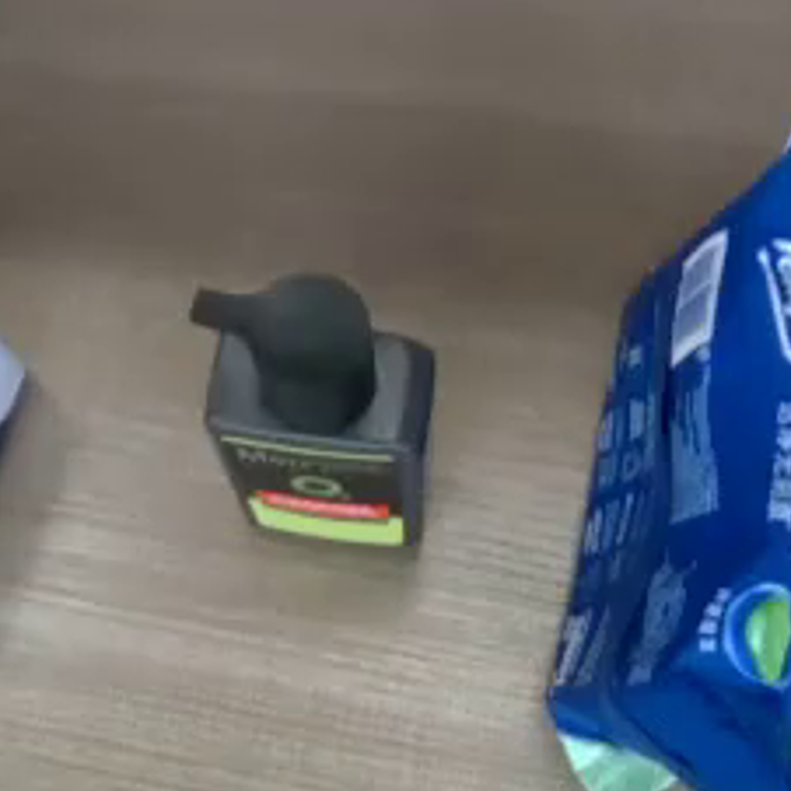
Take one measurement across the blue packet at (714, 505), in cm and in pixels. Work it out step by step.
Real size: about 17.3 cm
Opposite edges: (675, 778), (761, 178)
Apparent size = sqrt((761 - 675)^2 + (778 - 178)^2) = 606 px
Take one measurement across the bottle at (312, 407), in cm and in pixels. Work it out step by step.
Real size: about 6.1 cm
Opposite edges: (208, 399), (428, 416)
Apparent size = sqrt((428 - 208)^2 + (416 - 399)^2) = 221 px
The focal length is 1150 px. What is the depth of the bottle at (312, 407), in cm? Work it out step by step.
Depth = focal length * real size / apparent size = 1150 * 6.1 / 221 = 31.7 cm
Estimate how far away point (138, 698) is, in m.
0.390
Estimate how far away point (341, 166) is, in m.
0.469
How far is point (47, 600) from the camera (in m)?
0.404
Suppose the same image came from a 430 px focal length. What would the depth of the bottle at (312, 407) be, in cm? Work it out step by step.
Depth = focal length * real size / apparent size = 430 * 6.1 / 221 = 11.9 cm
